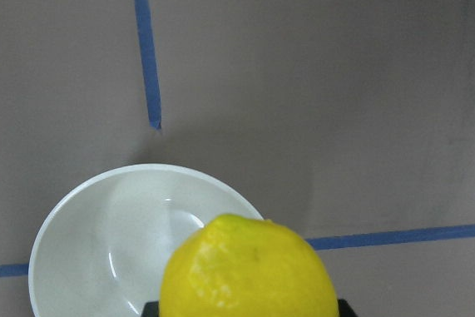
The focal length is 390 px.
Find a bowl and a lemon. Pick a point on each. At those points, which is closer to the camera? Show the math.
Bowl: at (104, 245), depth ~ 28.2 cm
Lemon: at (249, 306), depth ~ 12.6 cm
Depths: 12.6 < 28.2
Closer: lemon
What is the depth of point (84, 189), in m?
0.223
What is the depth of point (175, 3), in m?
0.258
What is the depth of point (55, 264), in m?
0.246
